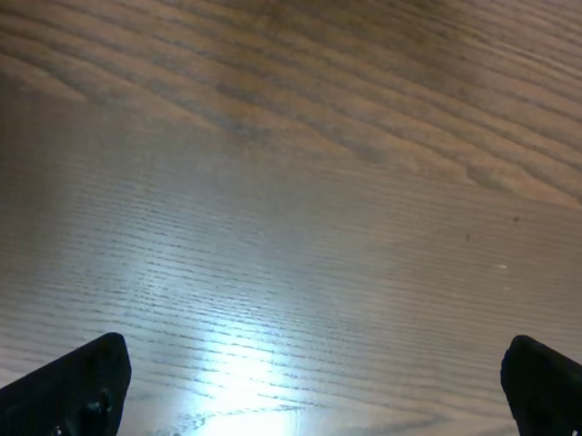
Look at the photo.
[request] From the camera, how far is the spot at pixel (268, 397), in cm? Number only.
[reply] 27.5
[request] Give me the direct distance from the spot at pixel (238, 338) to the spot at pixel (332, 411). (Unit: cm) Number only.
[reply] 9.1
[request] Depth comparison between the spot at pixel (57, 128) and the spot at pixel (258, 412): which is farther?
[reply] spot at pixel (258, 412)
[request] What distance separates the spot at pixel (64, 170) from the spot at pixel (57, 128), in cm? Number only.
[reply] 2.3
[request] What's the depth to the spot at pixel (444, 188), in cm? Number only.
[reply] 26.3
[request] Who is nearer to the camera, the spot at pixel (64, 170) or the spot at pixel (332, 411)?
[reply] spot at pixel (64, 170)
